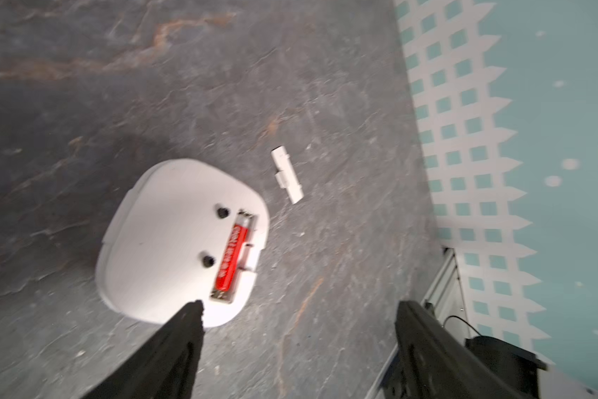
> What's the distance from the claw tips to the battery at (240, 229)? Tell me briefly.
My estimate: 84mm.
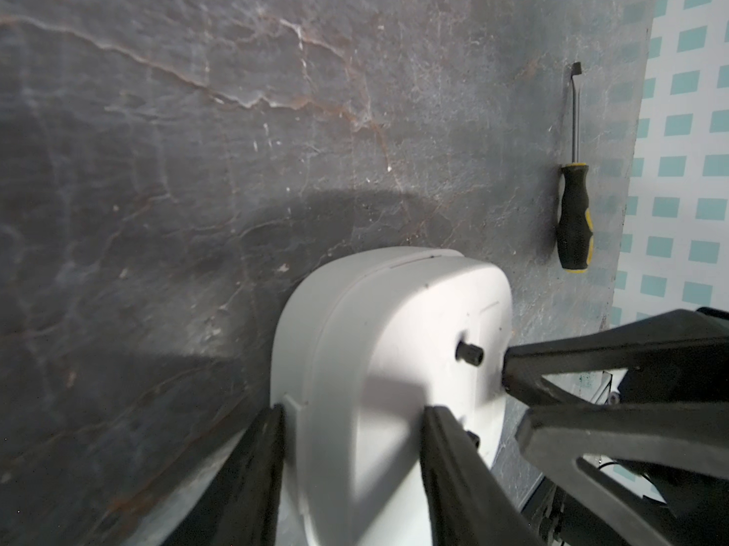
> What's the distance from the claw tips to the screwdriver at (576, 230)? Tell me briefly.
My estimate: 257mm.
